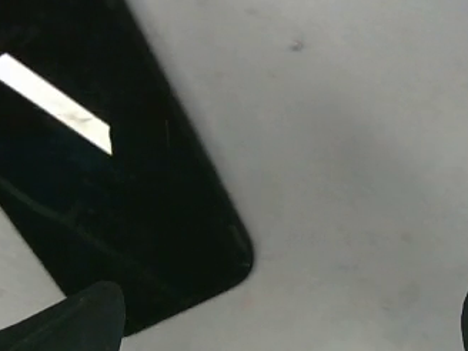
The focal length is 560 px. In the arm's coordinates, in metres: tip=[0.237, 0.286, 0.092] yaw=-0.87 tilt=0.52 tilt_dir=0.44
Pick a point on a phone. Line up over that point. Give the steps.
Phone: pixel (3, 17)
Where the gripper would land: (265, 197)
Offset right in the image ≈ -0.086 m
Offset up in the image ≈ 0.069 m
Image right, in the arm's axes = (cos(yaw), sin(yaw)) = (cos(-0.87), sin(-0.87)) = (0.645, -0.764)
Image up, in the arm's axes = (-sin(yaw), cos(yaw)) = (0.764, 0.645)
Move = offset right · image right + offset up · image up = -0.086 · (0.645, -0.764) + 0.069 · (0.764, 0.645) = (-0.003, 0.110) m
Target = tip + move = (0.237, 0.286) + (-0.003, 0.110) = (0.234, 0.396) m
Length of the move = √((-0.003)² + 0.110²) = 0.110 m
Lined up before moving (within 0.02 m)? 0.110 ≥ 0.02, so no
